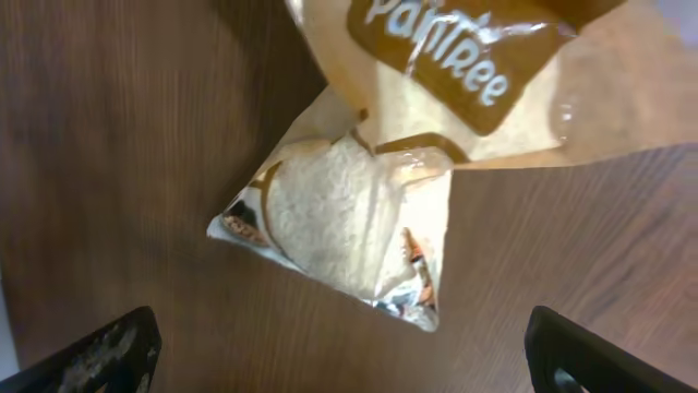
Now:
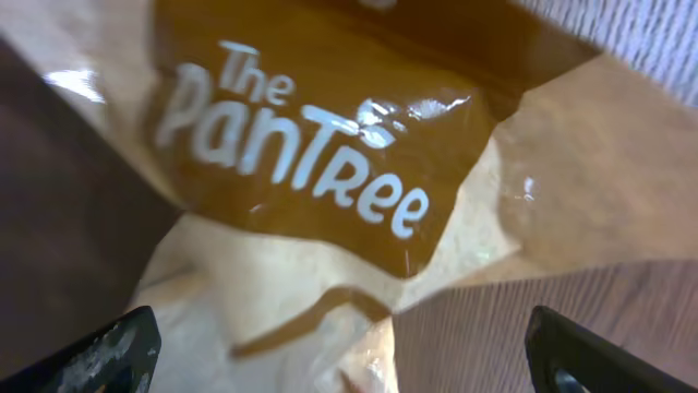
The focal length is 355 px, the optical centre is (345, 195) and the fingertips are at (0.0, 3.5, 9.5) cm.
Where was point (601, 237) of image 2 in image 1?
[616, 136]
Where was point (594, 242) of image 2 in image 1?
[611, 140]
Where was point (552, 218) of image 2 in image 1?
[584, 125]
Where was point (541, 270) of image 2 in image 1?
[570, 162]
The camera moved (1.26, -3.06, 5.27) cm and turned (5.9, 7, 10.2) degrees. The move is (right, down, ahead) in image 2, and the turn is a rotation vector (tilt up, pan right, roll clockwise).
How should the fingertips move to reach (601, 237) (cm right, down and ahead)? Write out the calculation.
Match in image 1: (616, 136)
Lens distortion: small
Without the rotation = (616, 136) rotated by (-5.9, -7, -10.2) degrees = (539, 137)
Disparity in y = 137 − 237 = -100 px
Pixels from centre = 137 − 195 = -58 px
Depth = (focal length × move down − pixels from centre × move ahead) ÷ disparity = (355 × (-3.06) − (-58) × 5.27) ÷ (-100) = (-1086.3 − (-305.66)) ÷ (-100) = -780.64 ÷ (-100) = 7.8 cm
Right of the camera = (x − centre x) × depth ÷ focal length = (601 − 345) × 7.8 ÷ 355 = 5.6 cm
Down from the camera = (y − centre y) × depth ÷ focal length = (237 − 195) × 7.8 ÷ 355 = 0.9 cm
Offset = (right, down, depth) − fingertips = (5.6, 0.9, 7.8) − (0.0, 3.5, 9.5) = (5.6, -2.6, -1.7) cm
Between the fingers? no
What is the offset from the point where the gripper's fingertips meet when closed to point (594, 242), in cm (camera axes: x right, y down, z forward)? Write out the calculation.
Match in image 1: (611, 140)
Lens distortion: small
Without the rotation = (611, 140) rotated by (-5.9, -7, -10.2) degrees = (536, 141)
Disparity in y = 141 − 242 = -101 px
Pixels from centre = 141 − 195 = -54 px
Depth = (focal length × move down − pixels from centre × move ahead) ÷ disparity = (355 × (-3.06) − (-54) × 5.27) ÷ (-101) = (-1086.3 − (-284.58)) ÷ (-101) = -801.72 ÷ (-101) = 7.9 cm
Right of the camera = (x − centre x) × depth ÷ focal length = (594 − 345) × 7.9 ÷ 355 = 5.5 cm
Down from the camera = (y − centre y) × depth ÷ focal length = (242 − 195) × 7.9 ÷ 355 = 1.0 cm
Offset = (right, down, depth) − fingertips = (5.5, 1.0, 7.9) − (0.0, 3.5, 9.5) = (5.5, -2.5, -1.6) cm
Between the fingers? no
